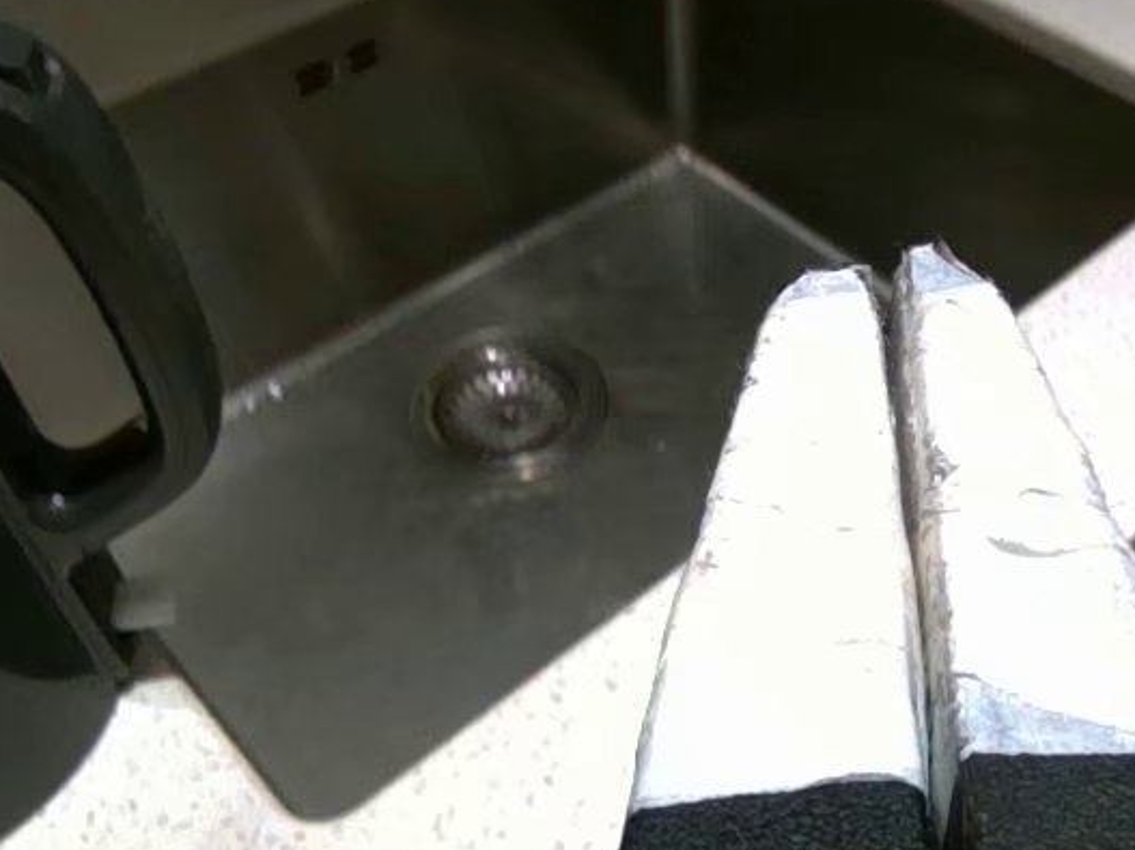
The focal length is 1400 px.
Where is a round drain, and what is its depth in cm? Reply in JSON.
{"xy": [509, 401], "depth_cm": 79.4}
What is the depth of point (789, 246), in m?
0.886
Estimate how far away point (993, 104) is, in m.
0.752
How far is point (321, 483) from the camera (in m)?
0.746
